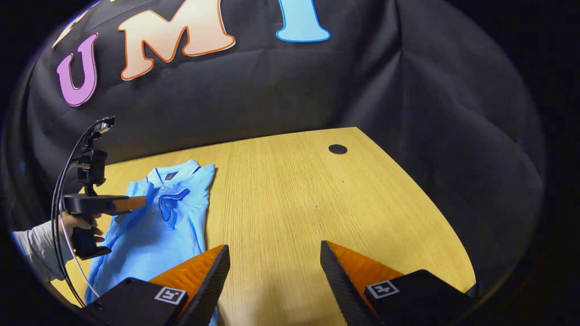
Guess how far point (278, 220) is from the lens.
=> The depth is 31.9 cm.
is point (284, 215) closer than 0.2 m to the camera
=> no
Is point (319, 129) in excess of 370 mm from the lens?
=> yes
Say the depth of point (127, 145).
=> Roughly 47.4 cm from the viewpoint.
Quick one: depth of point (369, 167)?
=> I'd say 43.9 cm.
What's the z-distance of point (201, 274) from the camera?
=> It's about 8.4 cm away.
